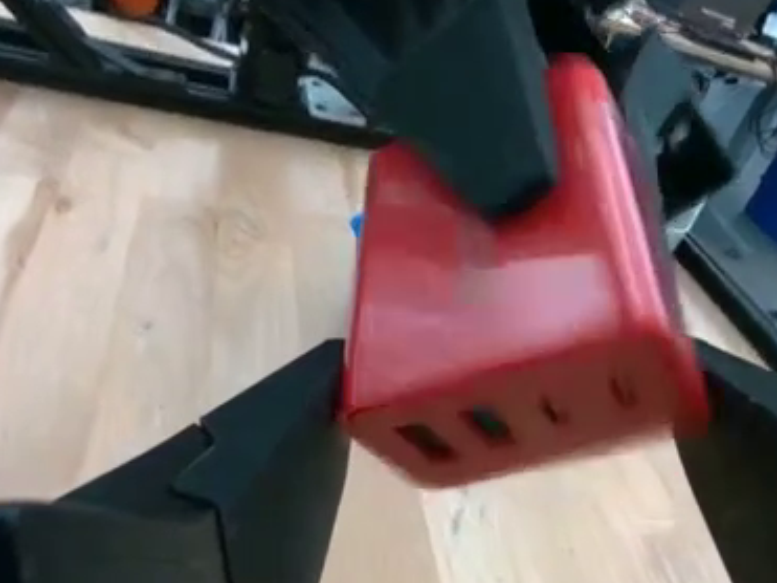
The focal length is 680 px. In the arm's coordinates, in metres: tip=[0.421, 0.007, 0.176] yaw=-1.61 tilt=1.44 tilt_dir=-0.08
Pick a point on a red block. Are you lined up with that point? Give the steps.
Red block: at (501, 307)
Going straight down, the gripper lands: below the picture
Offset right in the picture ≈ -0.009 m
Offset up in the picture ≈ -0.012 m (as if seen from straight overhead; perspective puts the point's pixel above the landing spot)
Picture right, in the arm's axes = (cos(yaw), sin(yaw)) = (cos(-1.61), sin(-1.61)) = (-0.039, -0.999)
Picture up, in the arm's axes = (-sin(yaw), cos(yaw)) = (0.999, -0.039)
Move = offset right * picture right + offset up * picture up = -0.009 * (-0.039, -0.999) + (-0.012) * (0.999, -0.039) = (-0.012, 0.009) m
New position = tip + move = (0.421, 0.007) + (-0.012, 0.009) = (0.409, 0.016) m
Length of the move = sqrt((-0.012)^2 + 0.009^2) = 0.015 m
Lined up (within 0.02 m)? 0.015 < 0.02, so yes
